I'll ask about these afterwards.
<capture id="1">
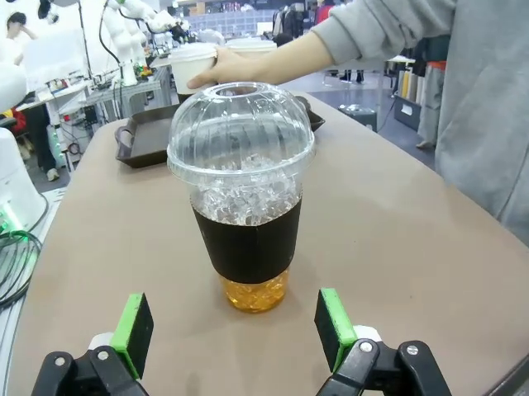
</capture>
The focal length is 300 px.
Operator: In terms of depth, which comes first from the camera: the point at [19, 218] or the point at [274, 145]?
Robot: Going with the point at [274, 145].
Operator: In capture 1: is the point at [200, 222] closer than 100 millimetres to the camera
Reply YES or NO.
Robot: NO
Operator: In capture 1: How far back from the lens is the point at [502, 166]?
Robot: 326 millimetres, roughly.
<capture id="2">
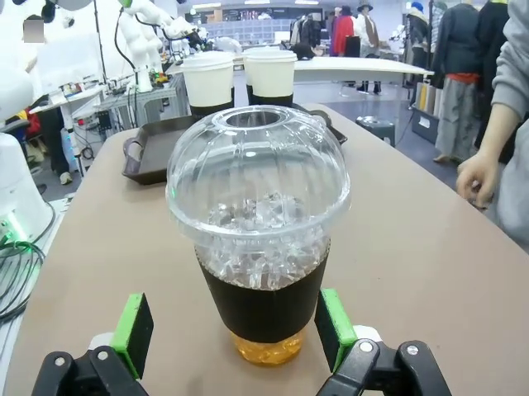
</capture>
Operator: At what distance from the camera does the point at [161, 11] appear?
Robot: Roughly 1903 millimetres.
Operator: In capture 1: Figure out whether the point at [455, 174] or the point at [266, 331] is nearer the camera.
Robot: The nearer one is the point at [266, 331].
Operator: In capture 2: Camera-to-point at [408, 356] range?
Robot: About 80 millimetres.
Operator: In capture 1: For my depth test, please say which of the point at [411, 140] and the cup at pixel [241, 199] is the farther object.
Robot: Looks like the point at [411, 140].
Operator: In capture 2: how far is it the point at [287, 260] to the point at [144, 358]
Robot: 74 millimetres
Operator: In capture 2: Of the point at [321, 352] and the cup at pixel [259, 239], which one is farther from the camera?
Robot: The point at [321, 352] sits farther back.
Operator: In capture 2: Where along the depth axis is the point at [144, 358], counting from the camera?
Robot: Looks like 101 millimetres.
